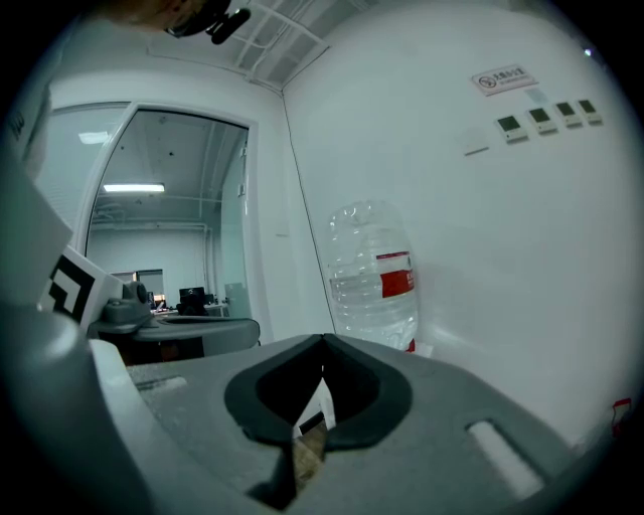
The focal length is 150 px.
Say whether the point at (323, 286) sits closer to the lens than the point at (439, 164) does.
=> No
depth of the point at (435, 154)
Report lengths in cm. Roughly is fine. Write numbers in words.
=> Thirty-nine centimetres
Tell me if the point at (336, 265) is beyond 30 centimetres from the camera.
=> Yes
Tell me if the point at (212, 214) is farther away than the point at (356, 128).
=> Yes
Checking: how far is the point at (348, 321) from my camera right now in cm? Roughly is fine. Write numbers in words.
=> Thirty-eight centimetres
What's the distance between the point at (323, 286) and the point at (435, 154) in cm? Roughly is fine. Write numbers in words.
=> Seventy-three centimetres
